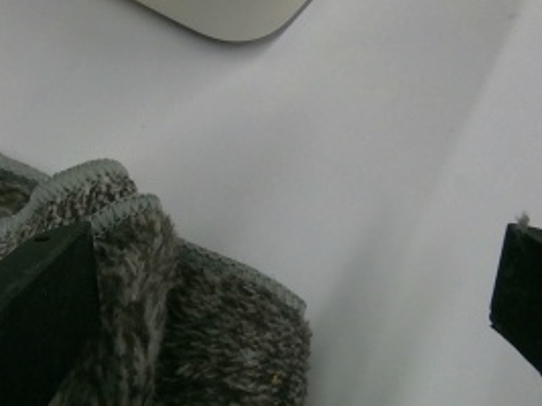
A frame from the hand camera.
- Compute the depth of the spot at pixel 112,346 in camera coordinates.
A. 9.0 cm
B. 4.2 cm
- A. 9.0 cm
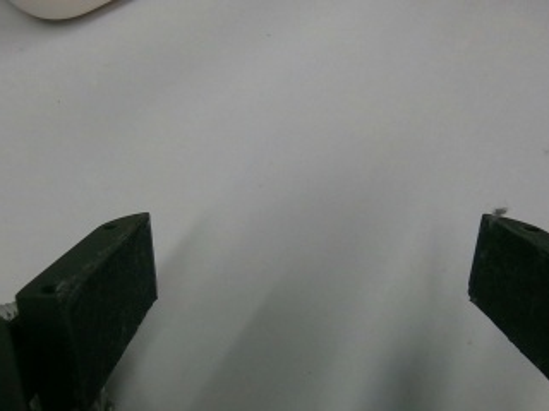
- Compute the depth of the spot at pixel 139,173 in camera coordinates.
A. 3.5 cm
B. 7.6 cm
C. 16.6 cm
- C. 16.6 cm
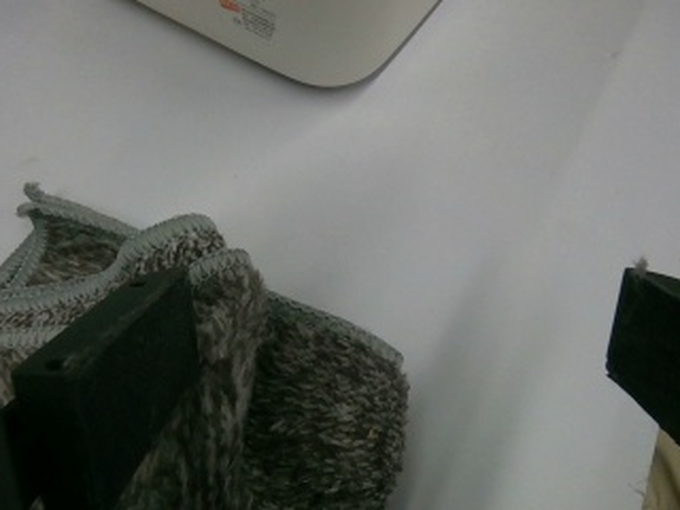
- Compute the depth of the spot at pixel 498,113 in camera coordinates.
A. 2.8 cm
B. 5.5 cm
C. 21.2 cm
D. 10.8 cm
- C. 21.2 cm
